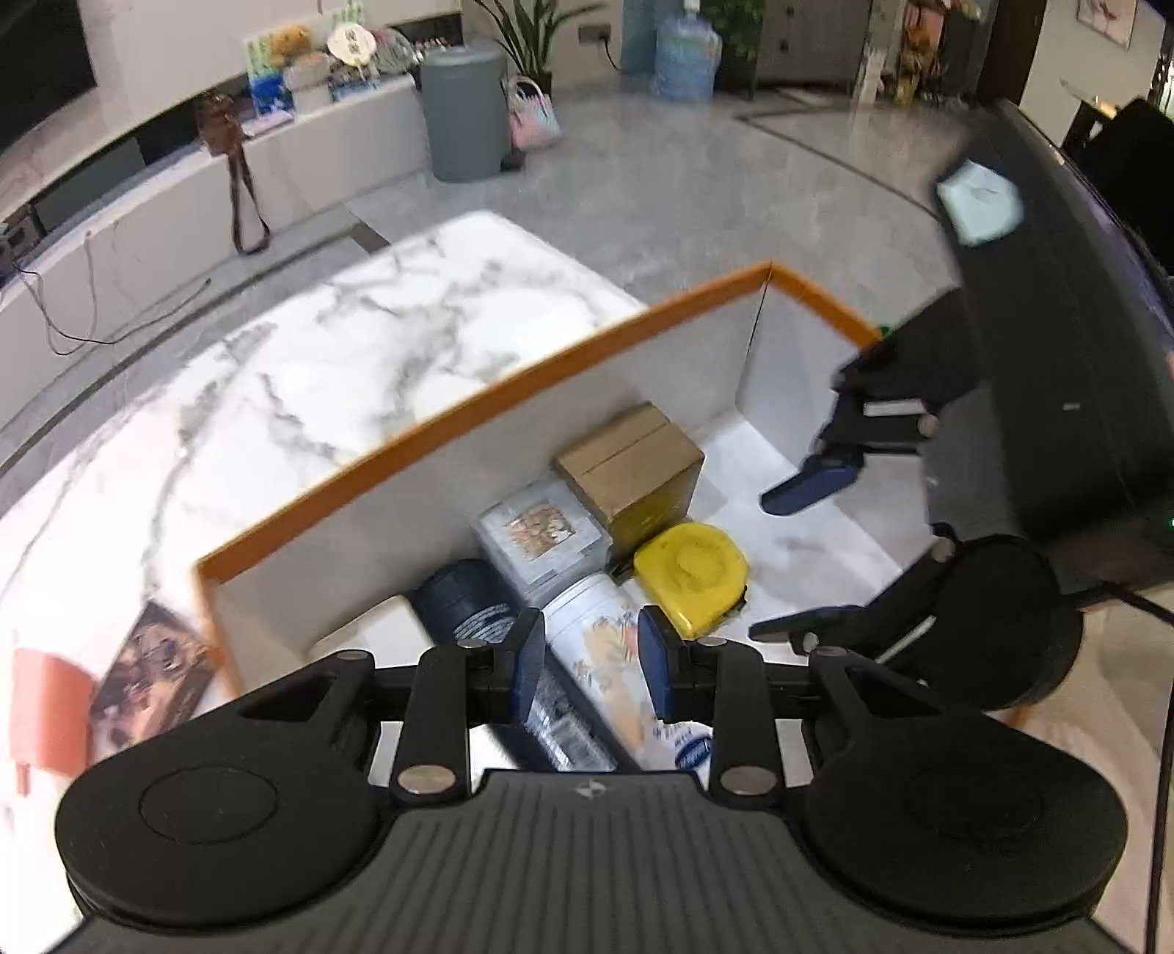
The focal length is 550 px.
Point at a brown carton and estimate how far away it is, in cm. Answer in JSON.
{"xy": [624, 463], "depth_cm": 24.9}
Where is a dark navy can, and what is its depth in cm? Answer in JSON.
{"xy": [470, 602], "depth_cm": 23.8}
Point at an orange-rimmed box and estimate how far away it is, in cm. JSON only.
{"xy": [470, 412], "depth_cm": 19.5}
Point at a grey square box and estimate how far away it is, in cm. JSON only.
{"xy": [540, 529], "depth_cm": 24.3}
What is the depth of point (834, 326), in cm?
24.6
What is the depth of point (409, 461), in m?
0.19
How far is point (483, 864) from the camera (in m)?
0.04
